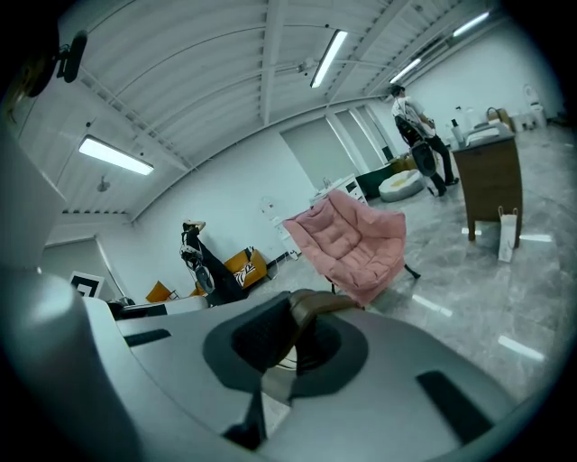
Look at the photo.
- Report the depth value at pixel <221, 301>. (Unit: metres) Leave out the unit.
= 1.99
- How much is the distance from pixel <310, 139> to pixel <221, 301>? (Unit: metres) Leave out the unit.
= 3.93
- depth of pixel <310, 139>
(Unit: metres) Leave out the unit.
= 2.98
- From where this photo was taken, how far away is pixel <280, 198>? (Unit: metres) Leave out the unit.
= 2.81
